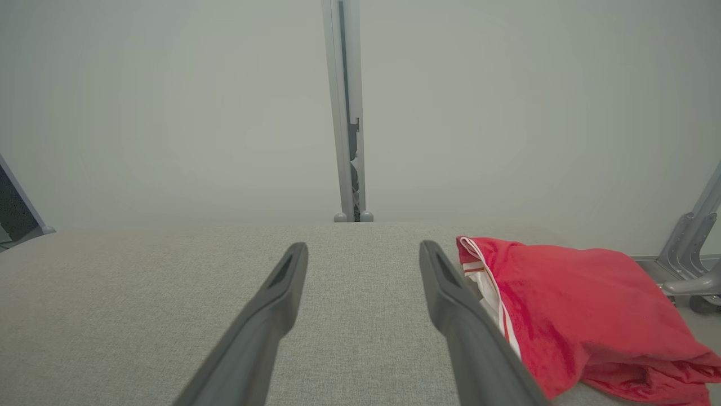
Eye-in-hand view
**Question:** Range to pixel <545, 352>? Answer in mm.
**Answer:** approx. 226 millimeters

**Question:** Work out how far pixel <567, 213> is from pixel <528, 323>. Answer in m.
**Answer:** approx. 0.703 meters

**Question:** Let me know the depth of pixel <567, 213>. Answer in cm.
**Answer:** approx. 78.1 centimeters

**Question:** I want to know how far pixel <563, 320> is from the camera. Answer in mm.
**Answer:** approx. 231 millimeters

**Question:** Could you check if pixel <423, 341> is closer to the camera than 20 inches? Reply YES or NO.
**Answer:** YES

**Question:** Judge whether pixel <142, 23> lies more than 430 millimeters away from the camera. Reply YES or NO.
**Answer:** YES

